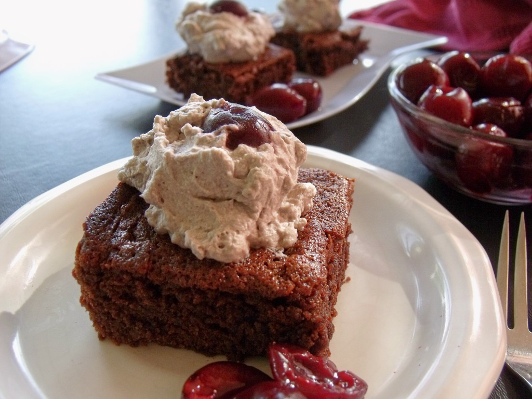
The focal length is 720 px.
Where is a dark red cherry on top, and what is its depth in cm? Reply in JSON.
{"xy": [243, 127], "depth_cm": 20.1}
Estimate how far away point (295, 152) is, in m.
0.210
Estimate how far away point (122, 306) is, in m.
0.203
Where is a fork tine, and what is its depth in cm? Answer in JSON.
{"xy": [521, 280], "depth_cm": 22.3}
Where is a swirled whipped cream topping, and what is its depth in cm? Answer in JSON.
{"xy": [220, 180], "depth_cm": 19.4}
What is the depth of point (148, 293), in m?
0.198
